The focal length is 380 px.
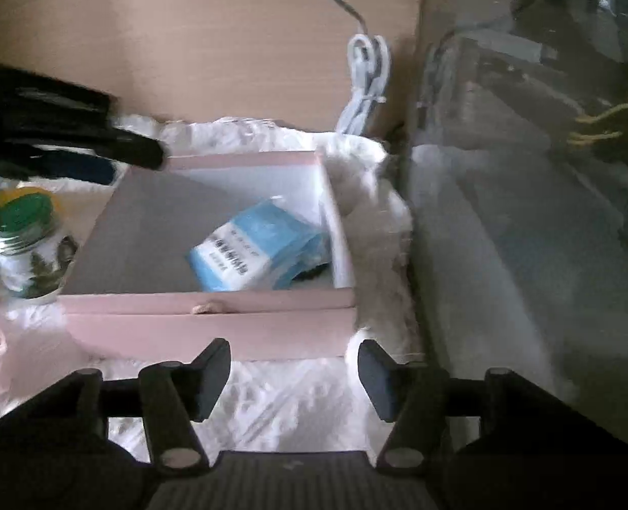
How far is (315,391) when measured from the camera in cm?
23.7

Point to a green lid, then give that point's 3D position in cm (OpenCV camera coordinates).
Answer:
[25,213], at (-24.0, -3.5, 24.8)

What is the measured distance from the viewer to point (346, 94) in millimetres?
391

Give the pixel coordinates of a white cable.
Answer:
(366, 82)

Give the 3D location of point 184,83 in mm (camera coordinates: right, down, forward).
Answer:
(-147, -197, 385)

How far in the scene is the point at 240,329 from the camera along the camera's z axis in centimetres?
23.1

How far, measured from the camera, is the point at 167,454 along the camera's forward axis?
5.5 cm

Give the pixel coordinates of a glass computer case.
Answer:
[541, 168]

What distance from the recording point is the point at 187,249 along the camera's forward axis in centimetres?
32.9

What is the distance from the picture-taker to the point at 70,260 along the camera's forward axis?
11.09 inches

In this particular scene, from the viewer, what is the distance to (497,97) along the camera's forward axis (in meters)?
0.209

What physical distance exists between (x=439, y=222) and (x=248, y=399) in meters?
0.178

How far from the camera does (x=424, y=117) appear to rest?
310 millimetres

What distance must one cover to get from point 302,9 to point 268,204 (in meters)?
0.215

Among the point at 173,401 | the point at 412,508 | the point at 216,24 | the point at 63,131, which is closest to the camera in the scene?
the point at 412,508

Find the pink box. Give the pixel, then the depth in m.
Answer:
[211,320], 0.224 m

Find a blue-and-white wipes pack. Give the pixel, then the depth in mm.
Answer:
[257, 244], 279 mm

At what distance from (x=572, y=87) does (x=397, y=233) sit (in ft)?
0.587

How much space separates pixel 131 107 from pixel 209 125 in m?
0.106

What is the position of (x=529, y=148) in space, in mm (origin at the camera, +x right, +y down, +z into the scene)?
(119, -58, 179)

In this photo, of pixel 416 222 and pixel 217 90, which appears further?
pixel 217 90

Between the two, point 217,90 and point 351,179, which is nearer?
point 351,179
